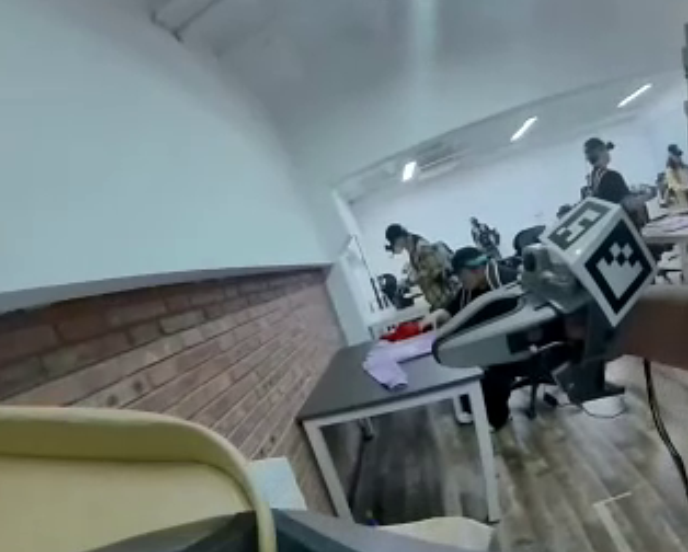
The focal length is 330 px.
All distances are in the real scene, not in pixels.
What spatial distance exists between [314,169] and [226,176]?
2.002 metres

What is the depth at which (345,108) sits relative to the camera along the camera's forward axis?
3296 millimetres

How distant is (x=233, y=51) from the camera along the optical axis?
2.421 m

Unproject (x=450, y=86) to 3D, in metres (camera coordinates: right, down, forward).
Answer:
(1.066, -1.817, 3.178)

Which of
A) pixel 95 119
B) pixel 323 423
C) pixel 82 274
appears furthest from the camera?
pixel 323 423

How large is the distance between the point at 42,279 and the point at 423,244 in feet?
11.217

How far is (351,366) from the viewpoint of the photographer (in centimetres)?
198.9

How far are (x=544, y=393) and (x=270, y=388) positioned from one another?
2.150m

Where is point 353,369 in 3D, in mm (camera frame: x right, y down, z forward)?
(72, 549, 1951)

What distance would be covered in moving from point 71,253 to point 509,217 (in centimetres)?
457.4

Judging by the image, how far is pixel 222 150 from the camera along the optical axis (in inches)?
59.38

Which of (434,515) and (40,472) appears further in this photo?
(434,515)

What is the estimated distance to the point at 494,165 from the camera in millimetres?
4229

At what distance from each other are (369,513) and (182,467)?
1.947 metres

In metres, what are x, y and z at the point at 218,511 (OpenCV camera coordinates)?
(-0.043, 0.087, 0.095)

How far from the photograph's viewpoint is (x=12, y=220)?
36.5 cm

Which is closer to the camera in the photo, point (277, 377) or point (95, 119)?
point (95, 119)

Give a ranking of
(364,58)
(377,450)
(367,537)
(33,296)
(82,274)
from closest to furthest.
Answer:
(367,537), (33,296), (82,274), (377,450), (364,58)

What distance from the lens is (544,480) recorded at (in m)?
1.491

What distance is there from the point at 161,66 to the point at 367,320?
2720mm

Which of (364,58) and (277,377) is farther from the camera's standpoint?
(364,58)

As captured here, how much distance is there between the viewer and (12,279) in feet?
1.092

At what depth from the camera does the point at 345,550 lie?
0.067 m
